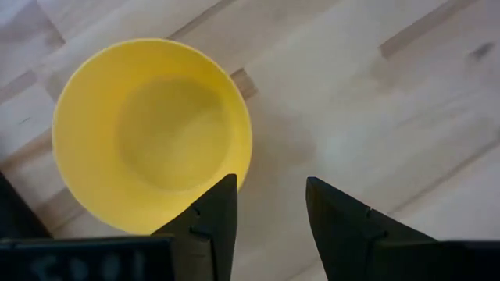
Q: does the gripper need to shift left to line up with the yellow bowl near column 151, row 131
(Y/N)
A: Y
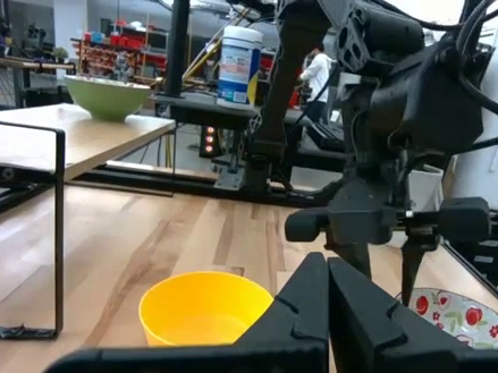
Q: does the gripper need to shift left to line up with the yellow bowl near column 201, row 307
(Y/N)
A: Y
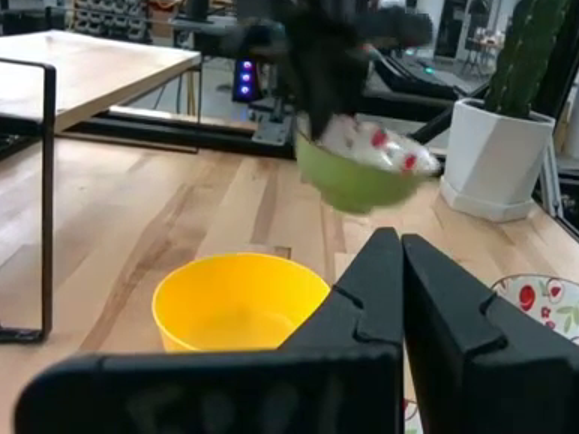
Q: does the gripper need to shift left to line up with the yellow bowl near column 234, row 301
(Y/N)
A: Y
